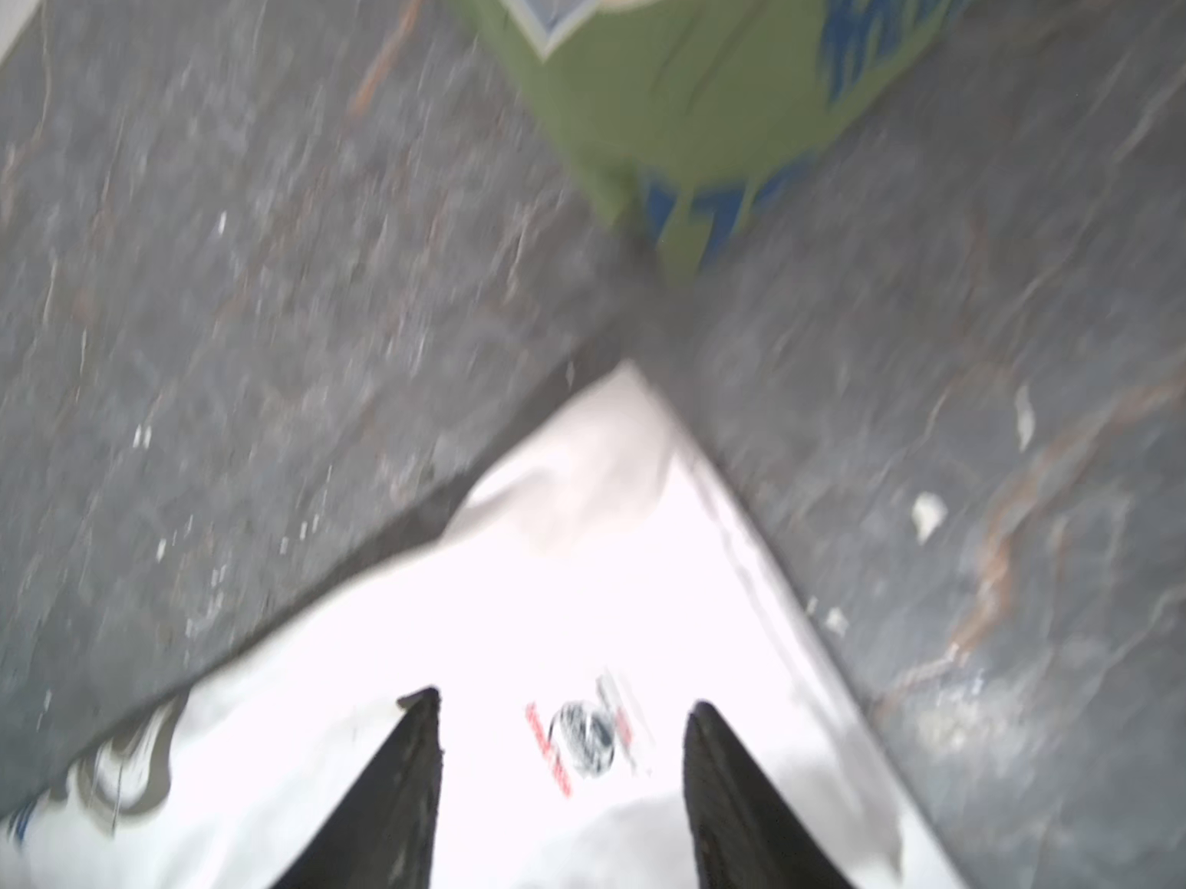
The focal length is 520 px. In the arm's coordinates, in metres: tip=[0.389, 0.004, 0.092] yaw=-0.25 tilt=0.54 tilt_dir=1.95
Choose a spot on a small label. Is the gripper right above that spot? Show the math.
Small label: at (581, 737)
Where the gripper would land: (660, 585)
Error right in the picture ≈ -0.027 m
Error up in the picture ≈ -0.054 m
Picture right, in the arm's axes = (cos(yaw), sin(yaw)) = (cos(-0.25), sin(-0.25)) = (0.969, -0.247)
Picture up, in the arm's axes = (-sin(yaw), cos(yaw)) = (0.247, 0.969)
Move = error right · picture right + error up · picture up = -0.027 · (0.969, -0.247) + (-0.054) · (0.247, 0.969) = (-0.040, -0.046) m
New position = tip + move = (0.389, 0.004) + (-0.040, -0.046) = (0.349, -0.042) m
Length of the move = √((-0.040)² + (-0.046)²) = 0.061 m
Lined up (within 0.02 m)? 0.061 ≥ 0.02, so no
